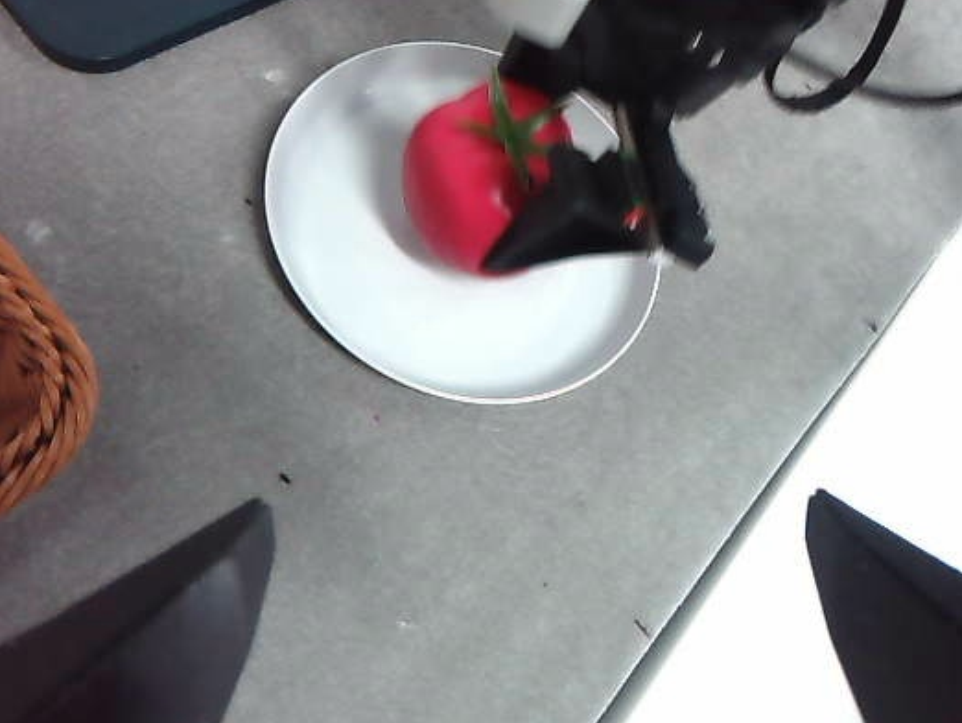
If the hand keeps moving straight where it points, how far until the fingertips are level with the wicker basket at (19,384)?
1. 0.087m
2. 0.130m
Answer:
2.
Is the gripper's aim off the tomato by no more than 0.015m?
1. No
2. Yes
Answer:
1.
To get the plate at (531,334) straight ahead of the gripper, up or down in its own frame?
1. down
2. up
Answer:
1.
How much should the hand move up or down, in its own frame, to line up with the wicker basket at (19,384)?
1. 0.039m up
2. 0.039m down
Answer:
2.
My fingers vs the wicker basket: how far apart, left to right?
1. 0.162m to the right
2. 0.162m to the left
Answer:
2.
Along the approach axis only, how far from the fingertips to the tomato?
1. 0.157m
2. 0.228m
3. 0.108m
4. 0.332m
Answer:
2.
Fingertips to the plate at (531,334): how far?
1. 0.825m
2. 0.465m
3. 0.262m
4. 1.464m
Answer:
3.
